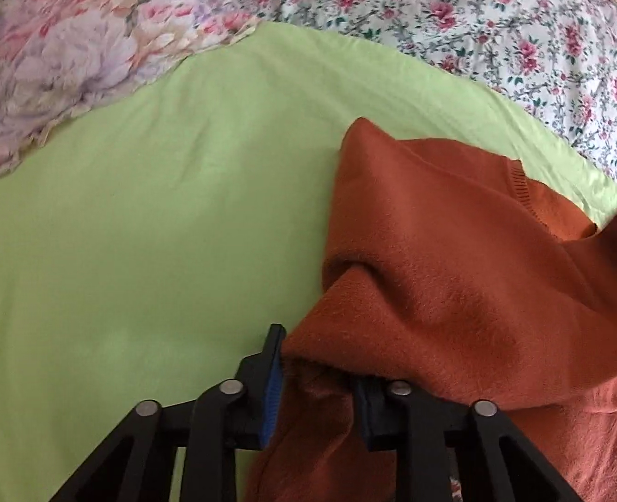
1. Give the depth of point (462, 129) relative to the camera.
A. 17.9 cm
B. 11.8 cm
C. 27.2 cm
C
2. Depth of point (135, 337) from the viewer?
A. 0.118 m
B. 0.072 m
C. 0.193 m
A
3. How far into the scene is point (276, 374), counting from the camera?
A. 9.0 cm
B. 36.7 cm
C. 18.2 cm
A
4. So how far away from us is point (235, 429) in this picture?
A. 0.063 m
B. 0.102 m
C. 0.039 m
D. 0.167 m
A
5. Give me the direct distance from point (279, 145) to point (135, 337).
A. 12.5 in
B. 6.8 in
B
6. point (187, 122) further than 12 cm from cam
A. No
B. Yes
B
